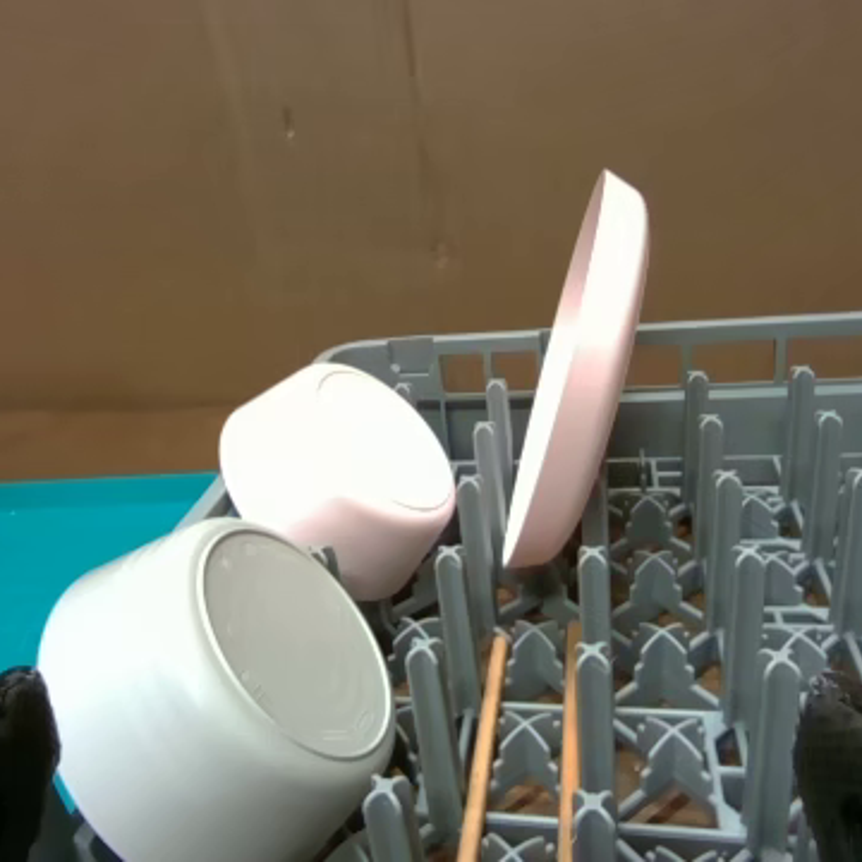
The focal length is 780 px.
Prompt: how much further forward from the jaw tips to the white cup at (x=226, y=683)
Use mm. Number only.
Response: 88

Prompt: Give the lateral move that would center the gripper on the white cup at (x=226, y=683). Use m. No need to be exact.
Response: 0.05 left

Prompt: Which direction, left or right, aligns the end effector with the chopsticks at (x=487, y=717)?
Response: right

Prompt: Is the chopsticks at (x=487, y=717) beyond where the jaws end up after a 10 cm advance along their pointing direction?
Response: yes

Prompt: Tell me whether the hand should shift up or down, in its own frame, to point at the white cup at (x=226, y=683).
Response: down

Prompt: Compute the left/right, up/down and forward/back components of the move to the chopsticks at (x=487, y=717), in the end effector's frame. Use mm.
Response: 25 right; 161 down; 161 forward

